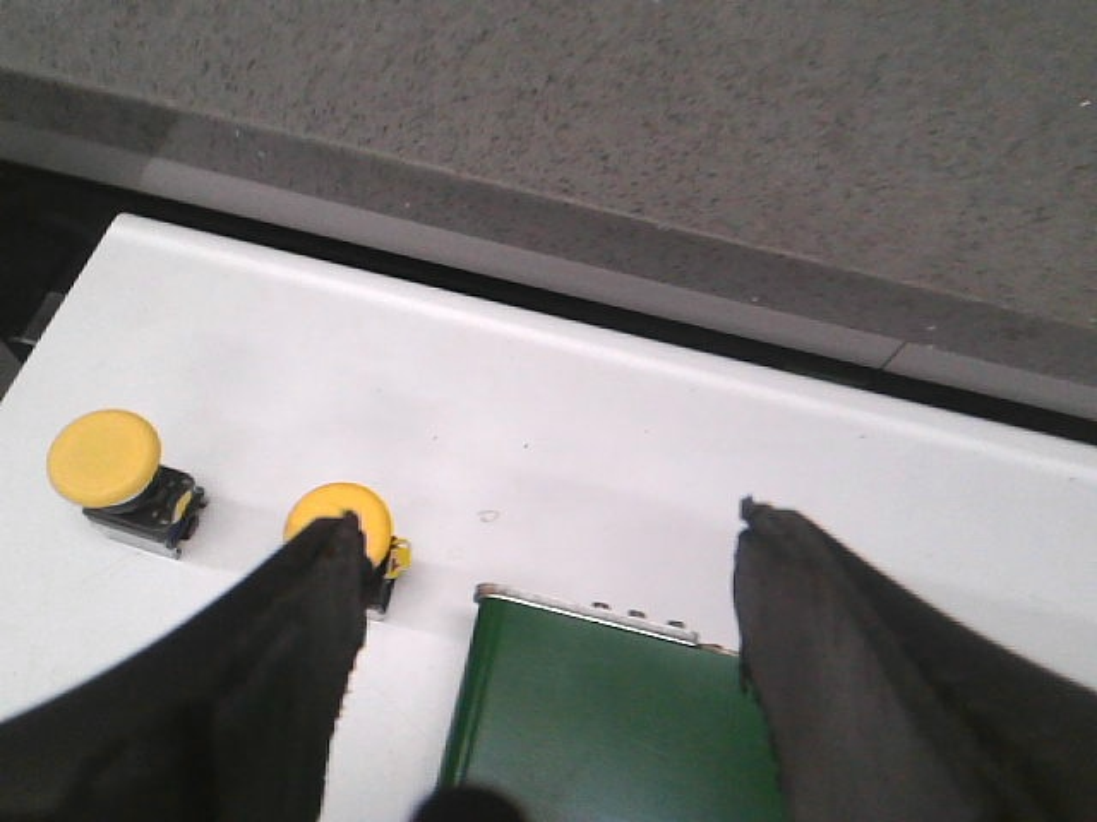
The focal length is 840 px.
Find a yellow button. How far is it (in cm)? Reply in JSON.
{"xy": [105, 458], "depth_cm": 30.8}
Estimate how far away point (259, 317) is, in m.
0.428
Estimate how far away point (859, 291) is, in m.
0.372
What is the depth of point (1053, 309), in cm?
36.4
